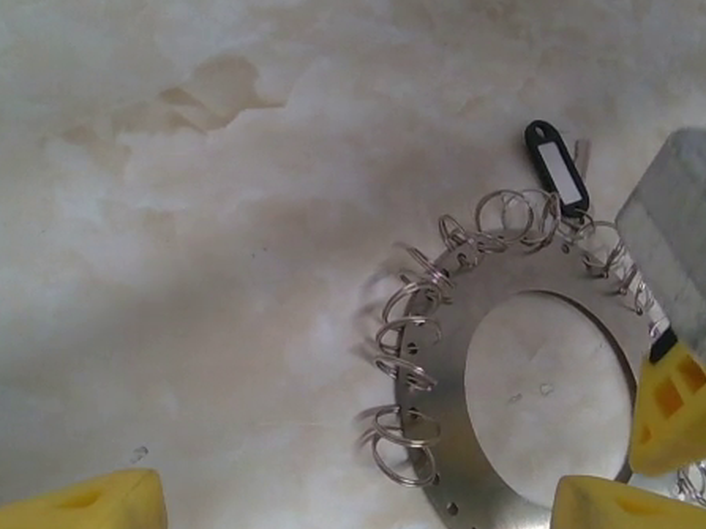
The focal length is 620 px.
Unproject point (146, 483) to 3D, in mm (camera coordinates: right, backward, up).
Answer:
(-29, -87, -31)

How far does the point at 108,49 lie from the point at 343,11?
10.1 centimetres

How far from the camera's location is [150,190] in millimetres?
203

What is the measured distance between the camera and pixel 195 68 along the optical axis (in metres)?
0.23

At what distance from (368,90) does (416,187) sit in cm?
4.5

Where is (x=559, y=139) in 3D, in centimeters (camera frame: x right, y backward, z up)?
(9.6, -28.9, 5.8)

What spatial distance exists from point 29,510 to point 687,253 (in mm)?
108

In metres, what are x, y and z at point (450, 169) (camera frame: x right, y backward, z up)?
(0.041, -0.260, 0.039)

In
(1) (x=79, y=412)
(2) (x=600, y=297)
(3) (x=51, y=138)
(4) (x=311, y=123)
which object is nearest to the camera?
(1) (x=79, y=412)

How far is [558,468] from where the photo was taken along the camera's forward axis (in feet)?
0.76

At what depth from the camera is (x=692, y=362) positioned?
0.17 metres

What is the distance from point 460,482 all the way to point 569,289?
0.10 metres

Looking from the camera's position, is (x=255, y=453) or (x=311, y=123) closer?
(x=255, y=453)

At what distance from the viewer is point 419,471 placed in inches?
8.21

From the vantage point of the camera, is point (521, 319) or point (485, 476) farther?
point (521, 319)

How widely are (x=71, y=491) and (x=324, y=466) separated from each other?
0.399 feet

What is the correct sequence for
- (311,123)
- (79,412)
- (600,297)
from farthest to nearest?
(600,297)
(311,123)
(79,412)

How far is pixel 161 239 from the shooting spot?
0.655 ft

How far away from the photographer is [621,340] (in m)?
0.27

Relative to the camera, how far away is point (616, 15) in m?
0.35

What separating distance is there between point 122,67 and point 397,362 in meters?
0.14

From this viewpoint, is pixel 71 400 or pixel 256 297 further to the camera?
pixel 256 297

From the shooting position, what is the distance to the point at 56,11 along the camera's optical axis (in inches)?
8.29
